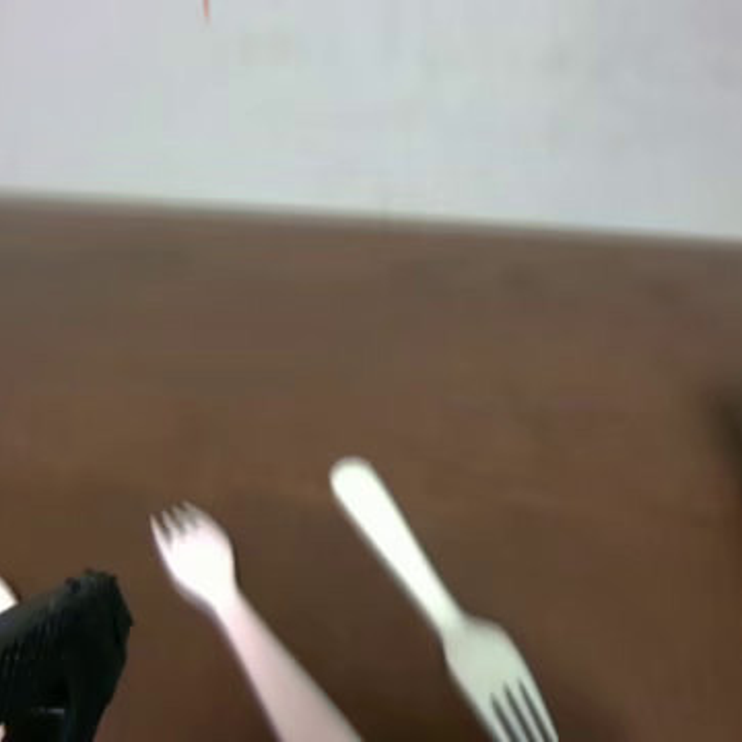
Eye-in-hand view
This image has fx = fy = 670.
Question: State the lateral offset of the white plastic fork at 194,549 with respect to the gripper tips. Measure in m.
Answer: Probably 0.103m to the left.

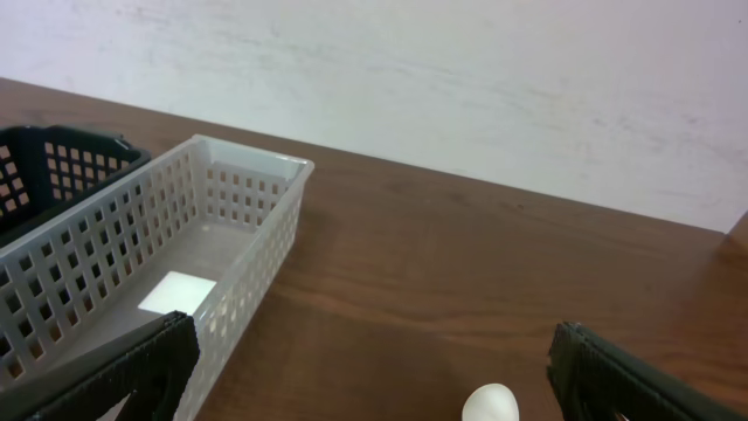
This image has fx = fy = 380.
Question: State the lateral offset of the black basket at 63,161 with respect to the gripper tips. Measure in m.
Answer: Probably 0.277m to the left.

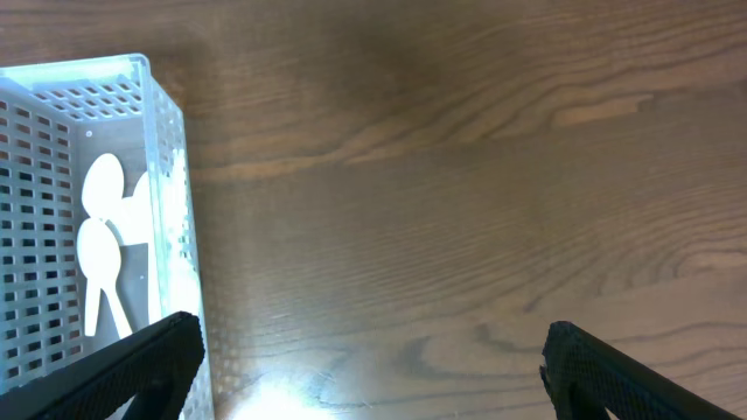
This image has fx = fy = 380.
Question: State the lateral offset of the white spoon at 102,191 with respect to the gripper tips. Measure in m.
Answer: Probably 0.256m to the left.

